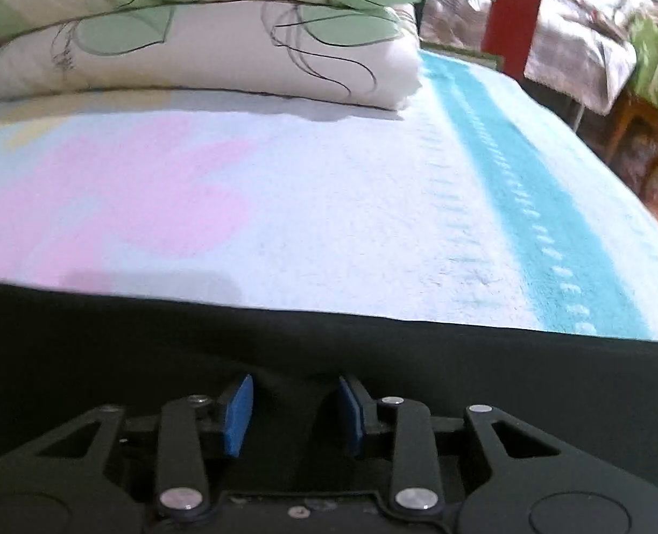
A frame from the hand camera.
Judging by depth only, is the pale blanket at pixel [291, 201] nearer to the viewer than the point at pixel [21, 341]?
No
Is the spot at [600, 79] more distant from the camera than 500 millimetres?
Yes
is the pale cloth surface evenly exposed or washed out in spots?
washed out in spots
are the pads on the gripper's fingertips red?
no, they're blue
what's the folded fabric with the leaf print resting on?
a white cloth with pink and blue patterns
